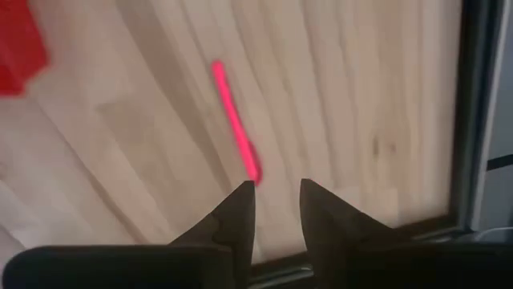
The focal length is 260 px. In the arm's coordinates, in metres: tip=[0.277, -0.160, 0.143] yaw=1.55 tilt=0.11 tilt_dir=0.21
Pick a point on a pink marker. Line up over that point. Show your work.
Pink marker: pixel (246, 148)
Spot straight below the gripper: (261, 92)
Gap right in the image ≈ -0.015 m
Gap up in the image ≈ -0.057 m
Image right, in the arm's axes = (cos(yaw), sin(yaw)) = (cos(1.55), sin(1.55)) = (0.021, 1.000)
Image up, in the arm's axes = (-sin(yaw), cos(yaw)) = (-1.000, 0.021)
Move = gap right * image right + gap up * image up = -0.015 * (0.021, 1.000) + (-0.057) * (-1.000, 0.021) = (0.057, -0.016) m
Target = tip + move = (0.277, -0.160) + (0.057, -0.016) = (0.334, -0.176) m
Distance to move = sqrt(0.057^2 + (-0.016)^2) = 0.059 m
Lined up to begin with (within 0.02 m)? 0.059 >= 0.02, so no
